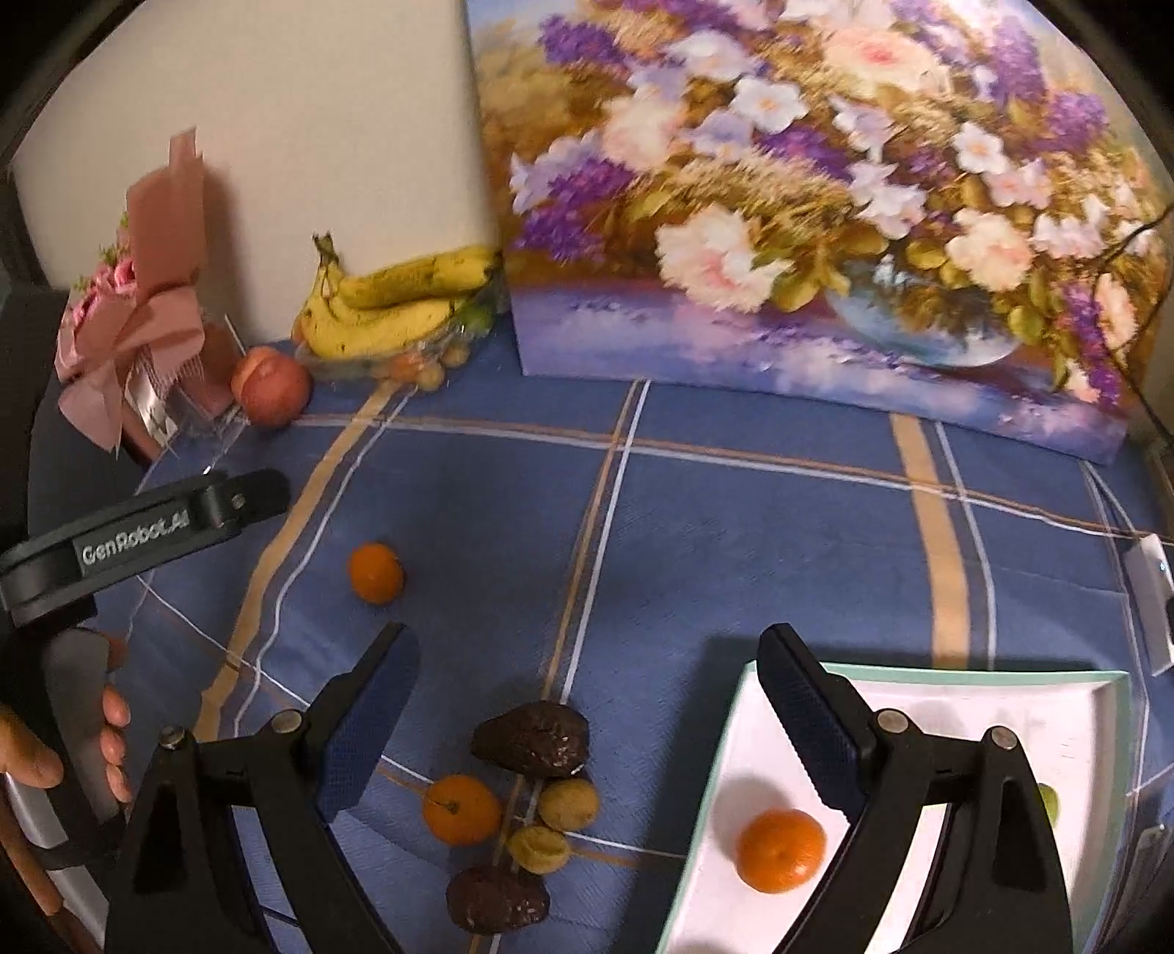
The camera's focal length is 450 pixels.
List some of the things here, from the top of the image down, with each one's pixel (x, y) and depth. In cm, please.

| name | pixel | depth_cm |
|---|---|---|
| yellow banana bunch | [464, 270] | 29.8 |
| green fruit | [476, 320] | 35.1 |
| yellow banana bunch | [331, 328] | 33.5 |
| small yellow-brown fruit | [456, 354] | 35.6 |
| red peach | [248, 363] | 36.7 |
| clear plastic fruit container | [425, 364] | 34.3 |
| small yellow-brown fruit | [430, 378] | 34.6 |
| red peach | [276, 390] | 34.5 |
| orange tangerine | [376, 575] | 22.8 |
| dark brown avocado | [544, 739] | 16.6 |
| green fruit | [572, 804] | 15.5 |
| orange tangerine | [459, 810] | 15.2 |
| green fruit | [538, 850] | 14.5 |
| orange tangerine | [779, 851] | 12.0 |

